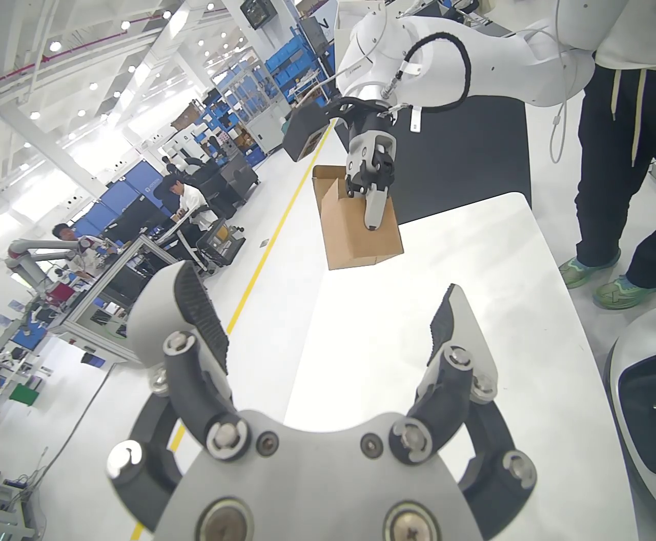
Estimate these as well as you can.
estimated depth of the surface at (66,416) (mm): 3023
distance from the surface at (355,413) to the surface at (94,482) (mm): 2853
line length the surface at (573,113) to the surface at (66,416) (mm): 6288
greater camera distance (the surface at (94,482), the surface at (335,276)): surface at (94,482)
the surface at (421,249) or the surface at (484,123) nearer camera: surface at (421,249)
which farther the surface at (573,113) vs the surface at (355,413): surface at (573,113)
